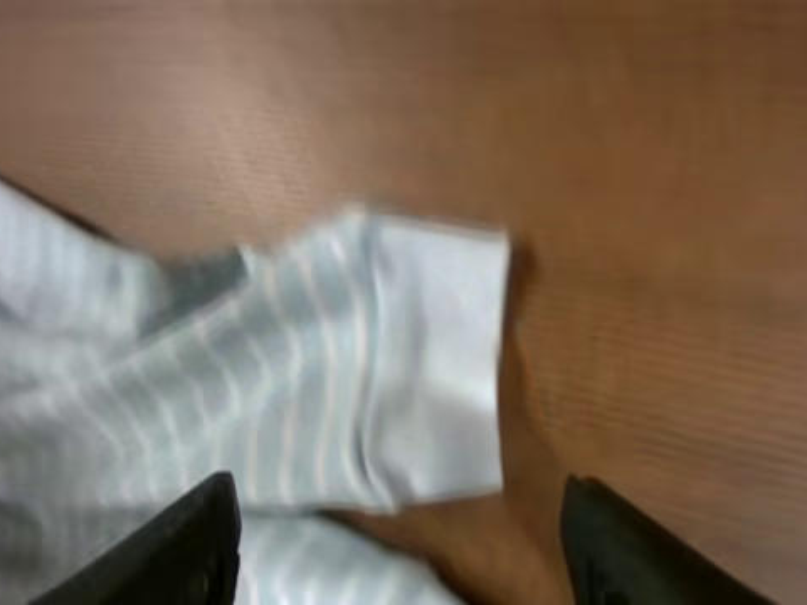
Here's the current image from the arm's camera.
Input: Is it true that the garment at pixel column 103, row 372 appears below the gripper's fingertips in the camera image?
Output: No.
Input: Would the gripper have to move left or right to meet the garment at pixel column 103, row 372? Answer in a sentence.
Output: Measured against the claw, the garment at pixel column 103, row 372 lies left.
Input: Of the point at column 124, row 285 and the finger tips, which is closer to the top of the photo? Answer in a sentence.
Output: The point at column 124, row 285 is closer to the top edge than the finger tips.
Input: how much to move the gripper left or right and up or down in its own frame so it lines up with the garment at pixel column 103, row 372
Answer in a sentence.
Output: Aligning the claw with the garment at pixel column 103, row 372 in the tool frame takes 4.1 inches left and 1.0 inches down.
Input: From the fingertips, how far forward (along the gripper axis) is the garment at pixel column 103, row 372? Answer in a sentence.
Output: Along where the gripper points, the separation between its tips and the garment at pixel column 103, row 372 is 3.2 inches.
